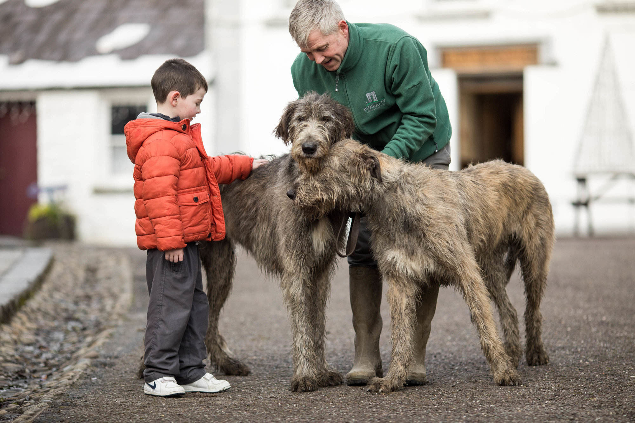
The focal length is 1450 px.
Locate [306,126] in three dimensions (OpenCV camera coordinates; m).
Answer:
(-0.07, -0.51, 8.71)

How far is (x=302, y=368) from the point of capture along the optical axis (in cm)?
928

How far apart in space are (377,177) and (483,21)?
76.2ft

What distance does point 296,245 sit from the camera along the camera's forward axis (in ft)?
31.0

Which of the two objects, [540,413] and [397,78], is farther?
[397,78]

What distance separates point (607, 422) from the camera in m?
7.40

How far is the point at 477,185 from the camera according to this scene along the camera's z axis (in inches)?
393

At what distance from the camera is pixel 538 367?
1037 cm

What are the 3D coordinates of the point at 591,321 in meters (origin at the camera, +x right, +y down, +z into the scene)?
(2.57, 1.03, 13.65)

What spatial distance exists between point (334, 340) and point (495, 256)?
111 inches

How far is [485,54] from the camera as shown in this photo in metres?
31.7

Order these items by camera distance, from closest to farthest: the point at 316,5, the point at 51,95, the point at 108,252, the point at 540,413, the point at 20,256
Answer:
the point at 540,413 < the point at 316,5 < the point at 20,256 < the point at 108,252 < the point at 51,95

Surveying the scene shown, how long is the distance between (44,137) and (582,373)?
2591 cm

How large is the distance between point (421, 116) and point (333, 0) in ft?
3.14

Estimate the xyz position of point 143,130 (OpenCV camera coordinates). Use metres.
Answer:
(-1.10, -0.51, 9.18)

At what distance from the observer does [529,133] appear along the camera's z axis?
31281mm

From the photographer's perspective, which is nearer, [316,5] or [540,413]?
[540,413]

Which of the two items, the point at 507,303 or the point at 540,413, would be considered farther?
the point at 507,303

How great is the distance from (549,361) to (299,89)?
268 cm

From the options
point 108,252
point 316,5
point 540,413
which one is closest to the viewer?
point 540,413

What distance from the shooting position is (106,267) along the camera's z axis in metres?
23.4

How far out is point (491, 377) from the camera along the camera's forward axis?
947cm

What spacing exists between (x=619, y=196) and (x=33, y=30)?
48.9ft
